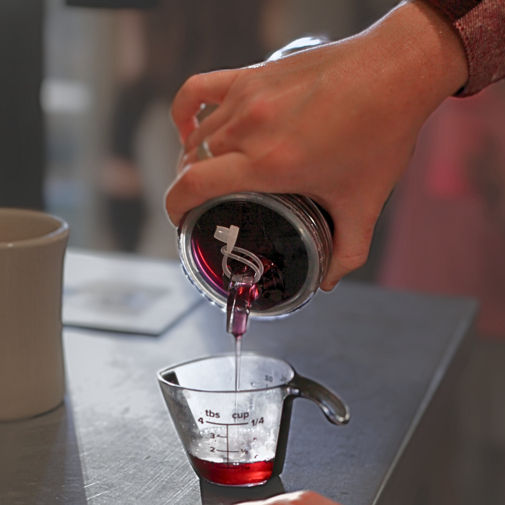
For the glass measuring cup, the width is 61 millimetres.
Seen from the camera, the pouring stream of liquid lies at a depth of 524 millimetres.
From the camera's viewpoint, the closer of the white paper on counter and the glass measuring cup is the glass measuring cup.
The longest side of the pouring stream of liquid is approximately 55 millimetres.
